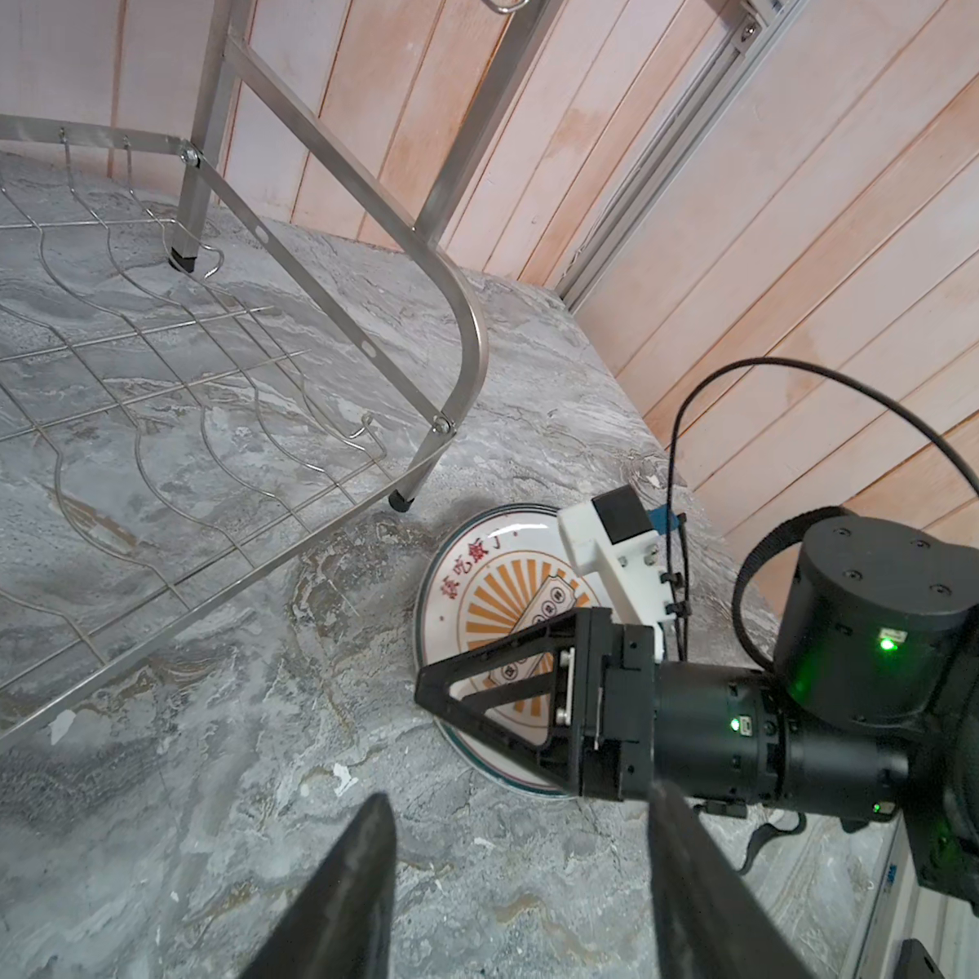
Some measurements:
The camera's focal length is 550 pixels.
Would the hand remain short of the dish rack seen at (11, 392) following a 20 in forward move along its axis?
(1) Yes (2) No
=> 2
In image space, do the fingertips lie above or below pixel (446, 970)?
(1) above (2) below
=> 1
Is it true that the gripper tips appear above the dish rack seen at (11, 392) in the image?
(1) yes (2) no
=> 2
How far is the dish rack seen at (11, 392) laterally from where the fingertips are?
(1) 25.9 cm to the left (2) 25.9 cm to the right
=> 1
